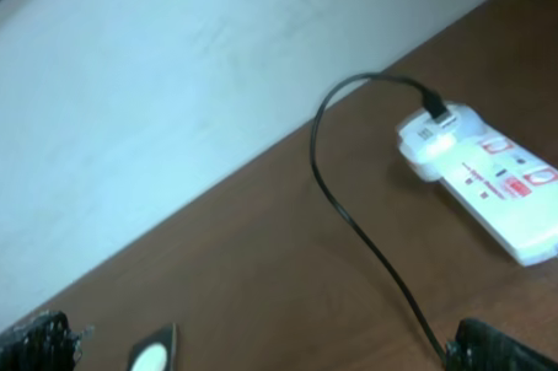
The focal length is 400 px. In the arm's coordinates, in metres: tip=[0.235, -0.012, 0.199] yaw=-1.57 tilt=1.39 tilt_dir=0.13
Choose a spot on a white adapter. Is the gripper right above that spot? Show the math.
White adapter: at (535, 209)
Spot straight below the gripper: below the picture
Error right in the picture ≈ 0.102 m
Error up in the picture ≈ 0.163 m
Picture right, in the arm's axes = (cos(yaw), sin(yaw)) = (cos(-1.57), sin(-1.57)) = (0.001, -1.000)
Picture up, in the arm's axes = (-sin(yaw), cos(yaw)) = (1.000, 0.001)
Move = error right · picture right + error up · picture up = 0.102 · (0.001, -1.000) + 0.163 · (1.000, 0.001) = (0.163, -0.102) m
New position = tip + move = (0.235, -0.012) + (0.163, -0.102) = (0.398, -0.114) m
Distance to move = √(0.163² + (-0.102)²) = 0.192 m
Lined up (within 0.02 m)? 0.192 ≥ 0.02, so no
